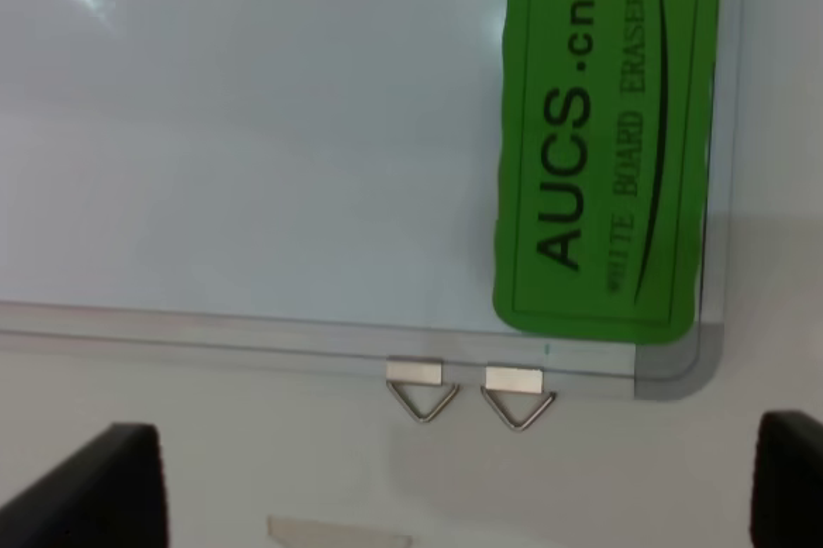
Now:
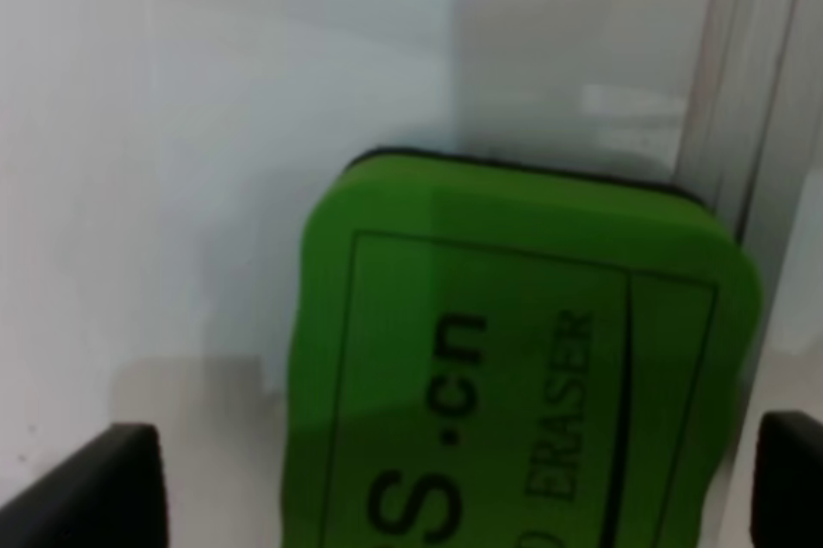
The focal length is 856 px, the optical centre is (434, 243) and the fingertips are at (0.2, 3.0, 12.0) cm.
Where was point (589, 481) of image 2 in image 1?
[651, 78]
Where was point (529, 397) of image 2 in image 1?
[617, 38]
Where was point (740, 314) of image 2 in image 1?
out of view
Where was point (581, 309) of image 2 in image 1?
out of view
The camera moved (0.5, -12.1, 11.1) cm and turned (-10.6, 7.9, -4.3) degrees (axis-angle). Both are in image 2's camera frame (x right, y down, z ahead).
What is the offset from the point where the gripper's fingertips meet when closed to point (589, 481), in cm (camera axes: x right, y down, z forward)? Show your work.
Match in image 1: (651, 78)
Lens distortion: small
Without the rotation = (651, 78) rotated by (10.6, -7.9, 4.3) degrees = (555, -74)
Disparity in y = -74 - 481 = -555 px
Pixels from centre = -74 - 243 = -317 px
Depth = (focal length × move down - pixels from centre × move ahead) / disparity = (856 × (-12.1) - (-317) × 11.1) / (-555) = (-10357.6 - (-3518.7)) / (-555) = -6838.9 / (-555) = 12.3 cm
Right of the camera = (x - centre x) × depth / focal length = (589 - 434) × 12.3 / 856 = 2.2 cm
Down from the camera = (y - centre y) × depth / focal length = (481 - 243) × 12.3 / 856 = 3.4 cm
From the fingertips = (right, down, depth) - fingertips = (2.2, 3.4, 12.3) - (0.2, 3.0, 12.0) = (2.0, 0.4, 0.3) cm
Is that point where the fingertips would close? yes
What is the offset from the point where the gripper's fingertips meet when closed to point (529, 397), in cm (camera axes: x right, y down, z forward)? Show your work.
Match in image 1: (617, 38)
Lens distortion: small
Without the rotation = (617, 38) rotated by (10.6, -7.9, 4.3) degrees = (525, -122)
Disparity in y = -122 - 397 = -519 px
Pixels from centre = -122 - 243 = -365 px
Depth = (focal length × move down - pixels from centre × move ahead) / disparity = (856 × (-12.1) - (-365) × 11.1) / (-519) = (-10357.6 - (-4051.5)) / (-519) = -6306.1 / (-519) = 12.2 cm
Right of the camera = (x - centre x) × depth / focal length = (529 - 434) × 12.2 / 856 = 1.4 cm
Down from the camera = (y - centre y) × depth / focal length = (397 - 243) × 12.2 / 856 = 2.2 cm
From the fingertips = (right, down, depth) - fingertips = (1.4, 2.2, 12.2) - (0.2, 3.0, 12.0) = (1.2, -0.8, 0.2) cm
Is that point where the fingertips would close? yes
